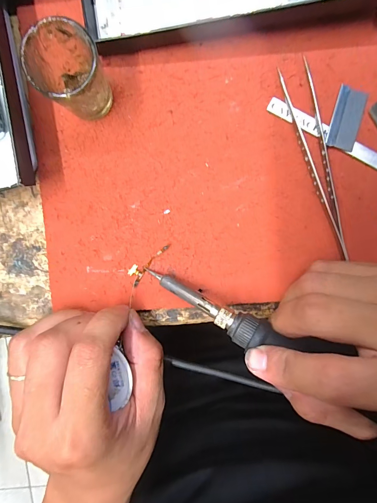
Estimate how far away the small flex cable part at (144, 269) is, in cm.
20.0
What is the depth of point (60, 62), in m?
0.150
